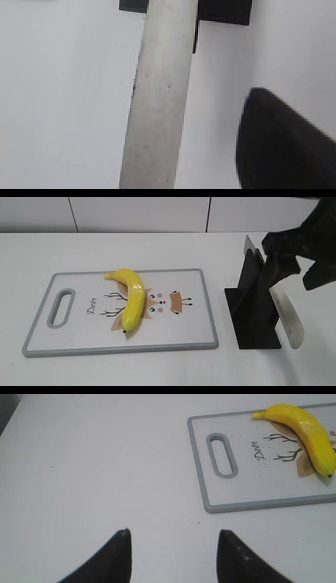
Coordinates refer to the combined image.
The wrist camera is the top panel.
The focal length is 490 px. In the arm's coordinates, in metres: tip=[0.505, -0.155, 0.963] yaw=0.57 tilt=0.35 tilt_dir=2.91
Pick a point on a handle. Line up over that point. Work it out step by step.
Handle: pixel (162, 88)
Spot straight below the gripper: (145, 79)
Gap right in the picture ≈ 0.006 m
Gap up in the picture ≈ -0.004 m
Picture right, in the arm's axes = (cos(yaw), sin(yaw)) = (cos(0.57), sin(0.57)) = (0.842, 0.540)
Picture up, in the arm's axes = (-sin(yaw), cos(yaw)) = (-0.540, 0.842)
Move = gap right × picture right + gap up × picture up = 0.006 × (0.842, 0.540) + (-0.004) × (-0.540, 0.842) = (0.007, 0.000) m
New position = tip + move = (0.505, -0.155) + (0.007, 0.000) = (0.512, -0.155) m
Length of the move = √(0.007² + 0.000²) = 0.007 m
Already lined up (within 0.02 m)? 0.007 < 0.02, so yes
